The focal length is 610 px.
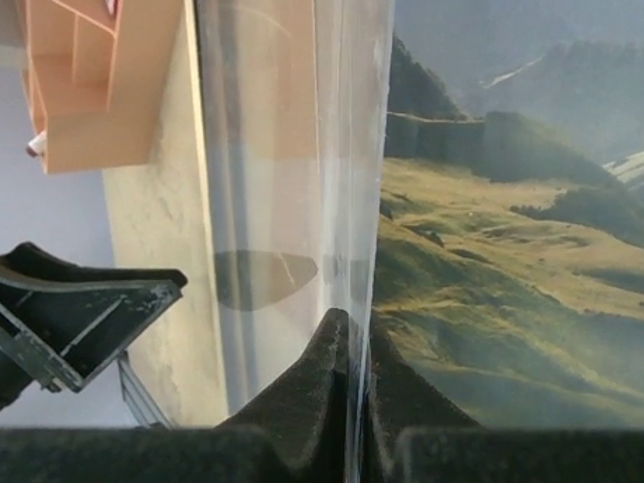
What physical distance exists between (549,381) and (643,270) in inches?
1.95

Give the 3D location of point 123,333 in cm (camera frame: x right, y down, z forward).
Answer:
(-12.4, 5.8, 38.9)

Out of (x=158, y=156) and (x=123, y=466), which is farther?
(x=158, y=156)

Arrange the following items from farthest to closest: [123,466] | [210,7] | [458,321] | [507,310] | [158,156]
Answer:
[158,156] → [210,7] → [458,321] → [507,310] → [123,466]

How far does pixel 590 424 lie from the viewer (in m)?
0.170

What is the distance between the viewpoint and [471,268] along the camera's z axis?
0.674 feet

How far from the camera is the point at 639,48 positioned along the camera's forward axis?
14.1 cm

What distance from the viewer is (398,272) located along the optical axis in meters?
0.243

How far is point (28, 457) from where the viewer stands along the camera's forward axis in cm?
3.4

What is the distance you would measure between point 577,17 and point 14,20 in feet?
1.702

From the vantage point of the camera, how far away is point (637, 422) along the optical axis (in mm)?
156

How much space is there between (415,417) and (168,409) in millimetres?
655

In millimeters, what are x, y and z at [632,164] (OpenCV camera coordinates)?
(78, -19, 147)

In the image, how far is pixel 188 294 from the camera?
53.8 cm

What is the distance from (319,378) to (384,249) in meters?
0.157

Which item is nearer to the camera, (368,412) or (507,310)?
(368,412)

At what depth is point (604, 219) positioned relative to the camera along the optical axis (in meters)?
0.157

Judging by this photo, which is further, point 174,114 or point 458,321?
point 174,114

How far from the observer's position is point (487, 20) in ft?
0.599

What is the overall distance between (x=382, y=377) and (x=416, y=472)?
6.4 cm

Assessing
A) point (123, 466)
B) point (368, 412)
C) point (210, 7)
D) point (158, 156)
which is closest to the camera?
point (123, 466)

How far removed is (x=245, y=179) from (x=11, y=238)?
0.551 meters

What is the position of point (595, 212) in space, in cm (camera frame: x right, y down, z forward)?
(7.4, -0.8, 15.9)
